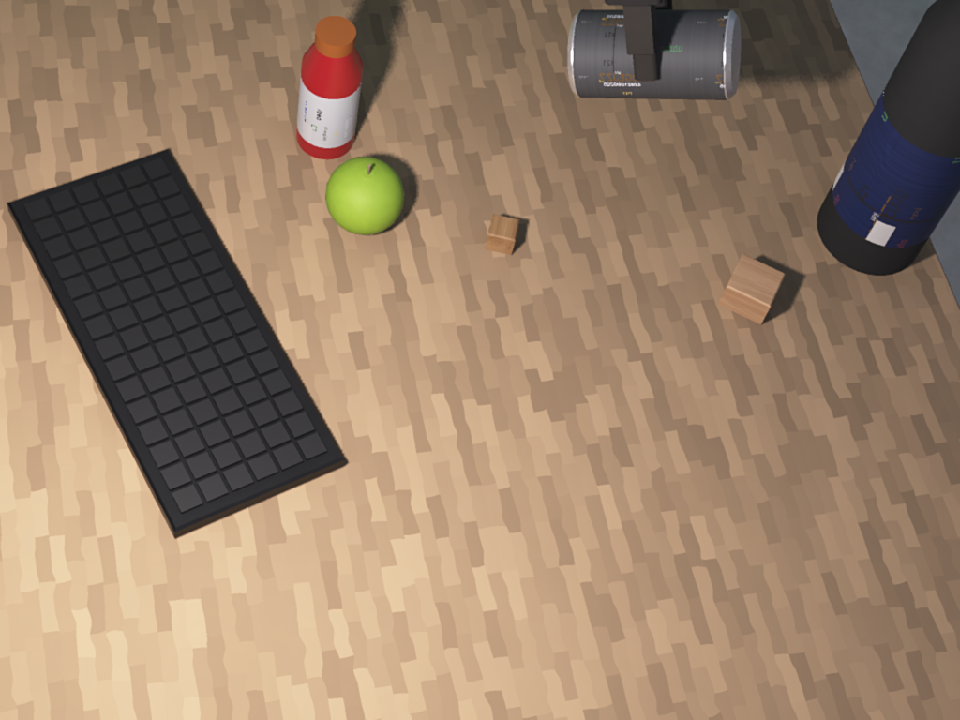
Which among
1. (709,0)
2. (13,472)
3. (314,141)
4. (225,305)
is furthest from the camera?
(709,0)

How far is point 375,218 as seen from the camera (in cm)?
124.3

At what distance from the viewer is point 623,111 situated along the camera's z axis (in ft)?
4.537

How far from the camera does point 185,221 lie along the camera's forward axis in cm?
124.1

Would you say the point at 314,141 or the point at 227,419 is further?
the point at 314,141

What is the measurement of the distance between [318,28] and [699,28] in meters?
0.281

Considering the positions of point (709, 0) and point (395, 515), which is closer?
point (395, 515)

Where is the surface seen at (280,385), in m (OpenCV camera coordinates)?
(-0.143, 0.019, 1.180)

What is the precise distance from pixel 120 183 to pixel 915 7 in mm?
1867

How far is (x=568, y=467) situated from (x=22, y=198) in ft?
1.497

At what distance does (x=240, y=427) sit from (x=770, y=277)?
16.86 inches

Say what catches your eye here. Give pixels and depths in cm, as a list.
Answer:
- block [502, 234]: 127.2 cm
- can [681, 50]: 120.1 cm

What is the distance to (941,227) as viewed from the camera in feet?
8.259

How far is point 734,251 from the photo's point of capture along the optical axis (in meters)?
1.323

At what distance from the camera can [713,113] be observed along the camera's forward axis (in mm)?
1396

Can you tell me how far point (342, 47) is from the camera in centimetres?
121.3

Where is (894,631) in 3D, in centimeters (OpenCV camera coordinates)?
(29.5, 19.3, 116.9)

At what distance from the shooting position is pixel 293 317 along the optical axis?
1.231 metres
